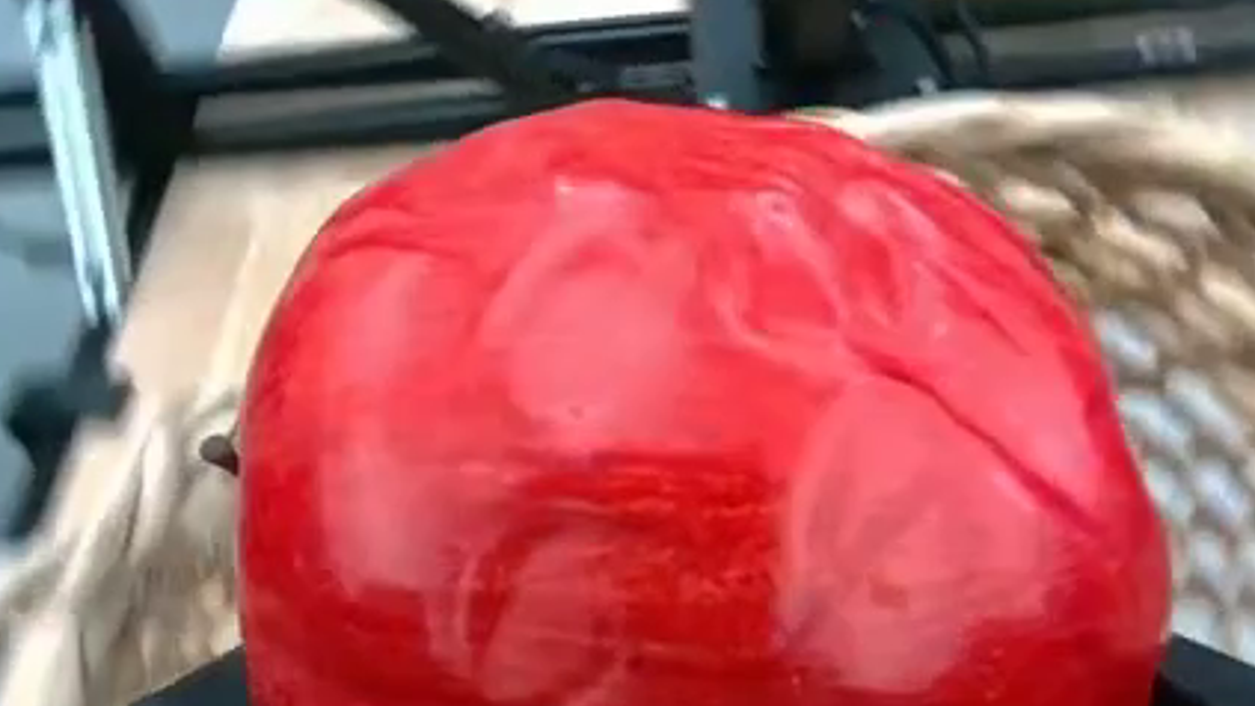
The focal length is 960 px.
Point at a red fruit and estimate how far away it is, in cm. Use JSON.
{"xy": [701, 541], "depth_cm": 6.1}
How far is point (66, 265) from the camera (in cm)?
50.4
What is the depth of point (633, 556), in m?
0.061
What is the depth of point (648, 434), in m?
0.062
